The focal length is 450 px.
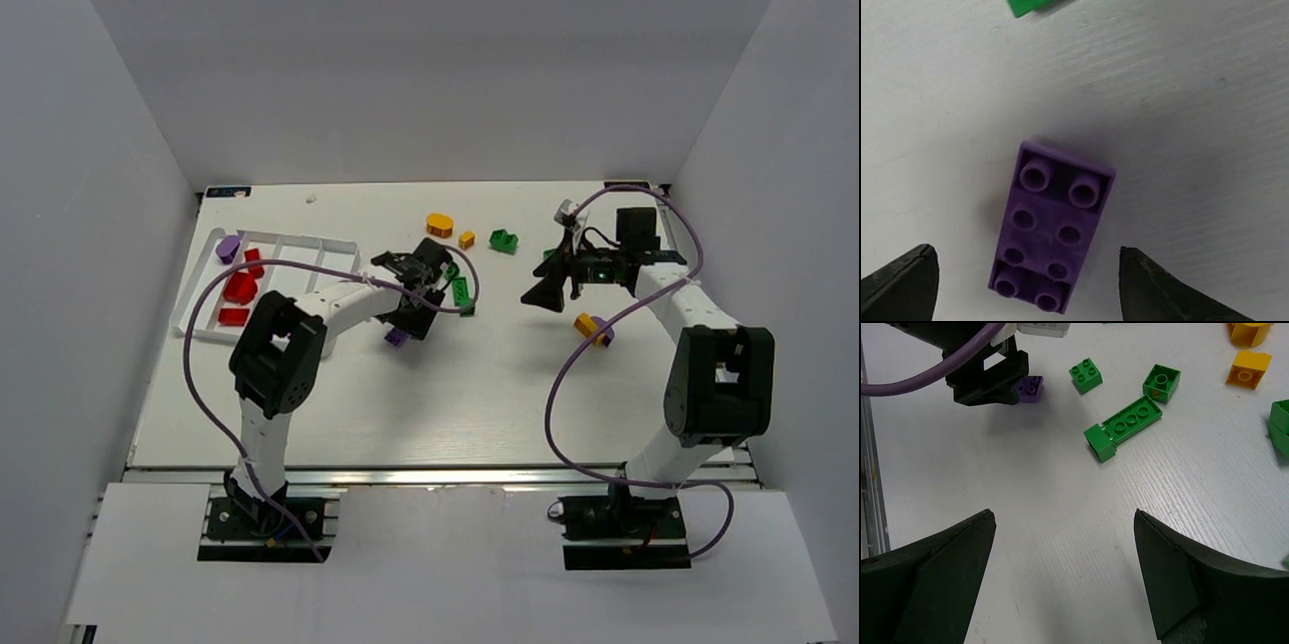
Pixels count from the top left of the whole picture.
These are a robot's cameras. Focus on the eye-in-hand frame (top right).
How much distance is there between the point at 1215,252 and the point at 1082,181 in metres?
0.06

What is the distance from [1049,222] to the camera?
15.1cm

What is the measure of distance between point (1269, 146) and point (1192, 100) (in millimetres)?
29

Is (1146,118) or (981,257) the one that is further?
(981,257)

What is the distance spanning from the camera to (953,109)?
0.530 ft

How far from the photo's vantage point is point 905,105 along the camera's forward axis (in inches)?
6.45

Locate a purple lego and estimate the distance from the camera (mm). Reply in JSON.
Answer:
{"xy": [1054, 230], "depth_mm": 151}

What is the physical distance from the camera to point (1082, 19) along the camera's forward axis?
142 mm

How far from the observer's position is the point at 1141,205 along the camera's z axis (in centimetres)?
16.4

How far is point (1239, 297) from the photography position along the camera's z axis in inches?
6.79

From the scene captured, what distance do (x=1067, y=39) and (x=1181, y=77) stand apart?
0.123 feet

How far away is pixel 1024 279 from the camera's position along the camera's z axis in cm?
16.6

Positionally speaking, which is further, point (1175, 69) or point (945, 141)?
point (945, 141)

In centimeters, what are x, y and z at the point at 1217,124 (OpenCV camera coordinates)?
(4.5, -1.1, 14.8)

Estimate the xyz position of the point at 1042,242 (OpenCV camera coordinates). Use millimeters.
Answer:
(-11, 29, 155)

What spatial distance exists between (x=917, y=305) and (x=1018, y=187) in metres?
0.05

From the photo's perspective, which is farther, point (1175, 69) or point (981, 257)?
point (981, 257)

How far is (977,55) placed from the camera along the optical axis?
15.2 cm
